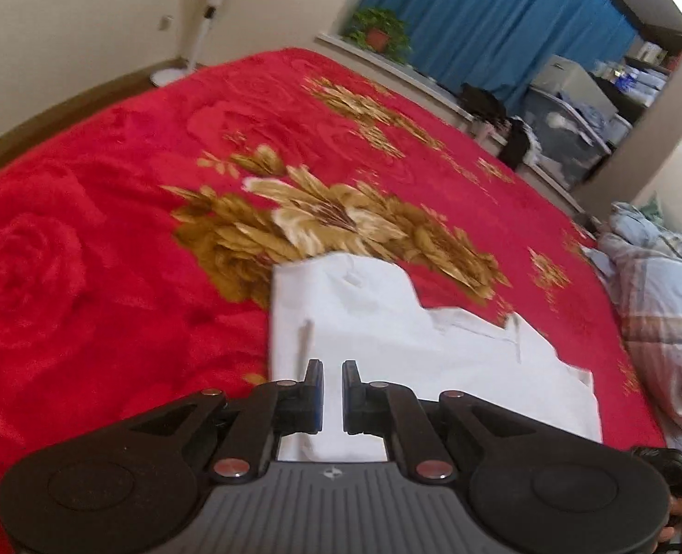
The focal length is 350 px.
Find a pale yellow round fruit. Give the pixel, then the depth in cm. Not in frame
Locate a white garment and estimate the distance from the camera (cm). column 391, row 327, 30.4 cm
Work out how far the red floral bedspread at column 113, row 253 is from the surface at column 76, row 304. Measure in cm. 5.7 cm
